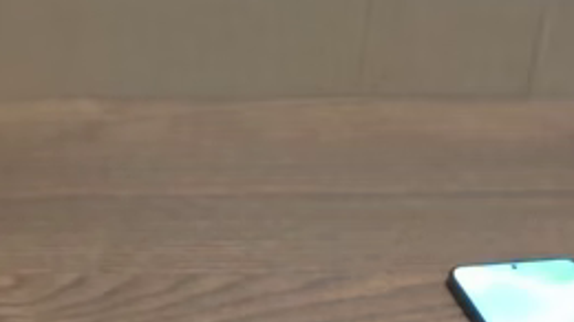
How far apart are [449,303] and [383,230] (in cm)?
7.2

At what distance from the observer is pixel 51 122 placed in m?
0.558

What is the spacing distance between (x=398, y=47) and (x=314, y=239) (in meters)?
0.246

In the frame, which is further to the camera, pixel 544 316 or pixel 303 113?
pixel 303 113

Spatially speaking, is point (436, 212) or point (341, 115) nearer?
point (436, 212)

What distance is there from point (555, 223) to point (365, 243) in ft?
0.411

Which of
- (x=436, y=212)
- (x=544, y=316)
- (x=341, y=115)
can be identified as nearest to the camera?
(x=544, y=316)

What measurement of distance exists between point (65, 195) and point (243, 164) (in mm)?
129

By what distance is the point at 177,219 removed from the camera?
44.5cm

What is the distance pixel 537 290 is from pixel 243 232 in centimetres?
16.4

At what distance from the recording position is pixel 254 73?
617mm

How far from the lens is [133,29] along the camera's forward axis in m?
0.585

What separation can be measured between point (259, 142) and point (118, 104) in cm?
13.4

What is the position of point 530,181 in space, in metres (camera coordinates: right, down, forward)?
(0.164, 0.015, 0.521)

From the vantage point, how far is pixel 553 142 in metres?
0.582

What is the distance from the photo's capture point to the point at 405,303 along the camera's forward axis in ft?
1.285

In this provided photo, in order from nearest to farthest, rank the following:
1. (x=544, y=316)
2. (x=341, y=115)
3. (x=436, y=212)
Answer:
(x=544, y=316) < (x=436, y=212) < (x=341, y=115)

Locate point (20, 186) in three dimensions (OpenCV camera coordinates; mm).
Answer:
(-180, 17, 467)

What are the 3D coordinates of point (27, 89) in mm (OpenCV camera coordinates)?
(-222, -62, 592)

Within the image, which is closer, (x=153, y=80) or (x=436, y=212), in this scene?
(x=436, y=212)

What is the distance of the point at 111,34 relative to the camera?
22.95 inches

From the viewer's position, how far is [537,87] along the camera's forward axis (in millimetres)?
661

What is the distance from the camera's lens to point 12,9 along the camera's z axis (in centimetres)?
56.2
